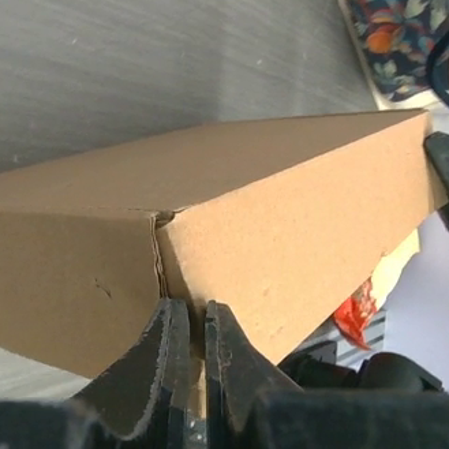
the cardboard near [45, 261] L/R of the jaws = left
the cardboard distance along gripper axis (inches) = 1.1
